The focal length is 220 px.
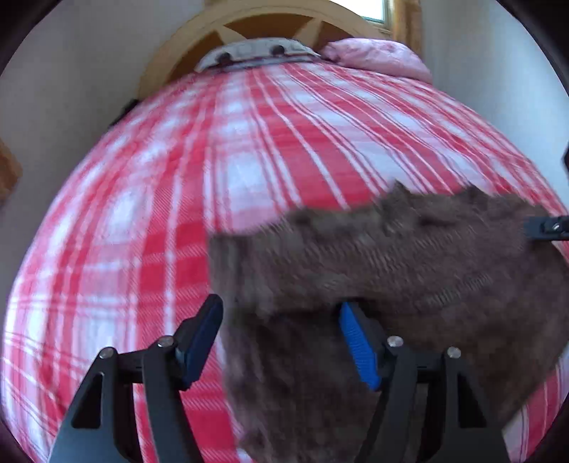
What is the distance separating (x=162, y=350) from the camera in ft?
0.210

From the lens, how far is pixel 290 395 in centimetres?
9.7

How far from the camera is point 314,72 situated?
613 mm

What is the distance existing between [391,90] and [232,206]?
0.645 m

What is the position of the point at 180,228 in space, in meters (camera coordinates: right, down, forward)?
(-0.090, -0.013, 0.186)

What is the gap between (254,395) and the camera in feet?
0.326

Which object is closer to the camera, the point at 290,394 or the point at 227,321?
the point at 290,394

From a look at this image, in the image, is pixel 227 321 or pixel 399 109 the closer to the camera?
pixel 227 321

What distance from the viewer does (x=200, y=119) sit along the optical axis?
37.4 centimetres

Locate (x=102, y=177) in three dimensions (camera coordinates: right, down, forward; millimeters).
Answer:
(-320, -120, 290)

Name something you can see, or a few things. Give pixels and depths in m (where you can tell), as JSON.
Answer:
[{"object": "wooden headboard", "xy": [256, 31]}, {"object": "pink pillow", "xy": [377, 56]}, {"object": "fuzzy brown knitted garment", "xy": [391, 256], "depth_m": 0.130}]

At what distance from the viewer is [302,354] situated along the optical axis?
10.9cm

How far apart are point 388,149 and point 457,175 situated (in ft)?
0.345

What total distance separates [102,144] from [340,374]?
2.495ft

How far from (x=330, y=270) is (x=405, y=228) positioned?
0.071 meters

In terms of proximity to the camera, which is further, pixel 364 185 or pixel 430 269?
pixel 364 185

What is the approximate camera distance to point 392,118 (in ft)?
1.036

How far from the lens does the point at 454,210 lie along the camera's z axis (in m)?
0.157
